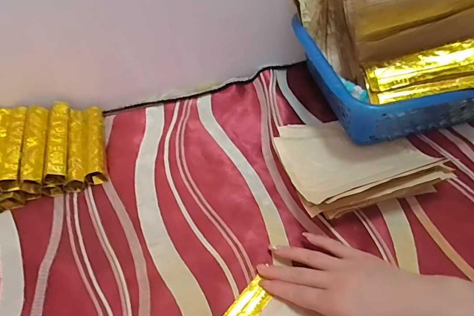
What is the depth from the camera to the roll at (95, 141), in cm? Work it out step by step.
Edges: (95, 106), (96, 184)
Real span parallel to the image plane: about 10.7 cm
Span in pixels = sqrt((96 - 95)^2 + (184 - 106)^2) = 78 px
Focal length: about 340 px
Depth = focal length * real span / span in pixels = 340 * 10.7 / 78 = 46.6 cm
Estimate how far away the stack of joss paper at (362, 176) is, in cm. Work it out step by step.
Edges: (300, 199), (445, 159)
Real span parallel to the image plane: about 17.9 cm
Span in pixels = sqrt((445 - 300)^2 + (199 - 159)^2) = 150 px
Depth = focal length * real span / span in pixels = 340 * 17.9 / 150 = 40.6 cm
